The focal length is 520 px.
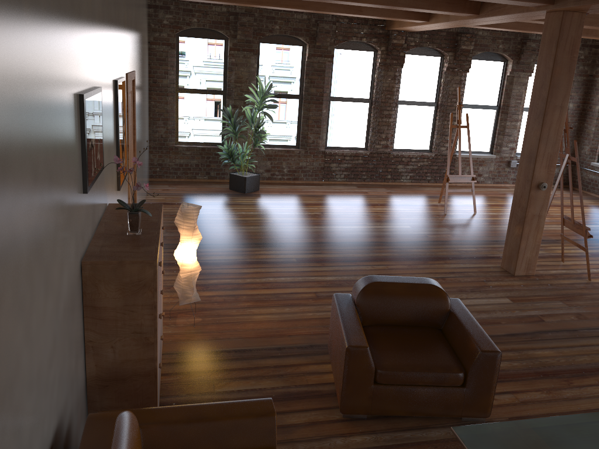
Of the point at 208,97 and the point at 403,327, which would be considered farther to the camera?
the point at 208,97

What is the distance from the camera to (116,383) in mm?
3069

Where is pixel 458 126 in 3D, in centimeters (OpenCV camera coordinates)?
(277, -129, 902)

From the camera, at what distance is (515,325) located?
200 inches

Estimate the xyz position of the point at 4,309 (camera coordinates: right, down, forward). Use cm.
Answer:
(-90, 33, 159)

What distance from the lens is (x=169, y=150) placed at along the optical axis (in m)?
9.80

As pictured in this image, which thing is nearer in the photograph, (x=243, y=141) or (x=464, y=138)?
(x=243, y=141)

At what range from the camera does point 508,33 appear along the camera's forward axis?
1063 centimetres

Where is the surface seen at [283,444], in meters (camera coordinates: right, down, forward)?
(-0.10, 1.55, 3.28)

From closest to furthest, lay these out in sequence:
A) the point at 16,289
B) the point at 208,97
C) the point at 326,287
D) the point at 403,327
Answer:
the point at 16,289, the point at 403,327, the point at 326,287, the point at 208,97

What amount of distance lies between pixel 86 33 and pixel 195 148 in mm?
6953

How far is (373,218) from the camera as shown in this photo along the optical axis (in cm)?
839

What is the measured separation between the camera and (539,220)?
20.4 ft

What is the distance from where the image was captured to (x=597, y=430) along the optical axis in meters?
2.75

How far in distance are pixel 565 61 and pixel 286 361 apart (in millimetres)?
4444

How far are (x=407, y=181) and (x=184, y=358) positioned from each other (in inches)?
307

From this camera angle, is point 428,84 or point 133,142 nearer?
point 133,142

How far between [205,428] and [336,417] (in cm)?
125

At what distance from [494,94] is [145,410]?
10421 millimetres

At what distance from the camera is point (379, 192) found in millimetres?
10168

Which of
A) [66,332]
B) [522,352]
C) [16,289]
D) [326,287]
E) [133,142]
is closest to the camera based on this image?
[16,289]

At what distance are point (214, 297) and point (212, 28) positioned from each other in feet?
19.2

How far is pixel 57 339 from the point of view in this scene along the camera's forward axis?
229cm
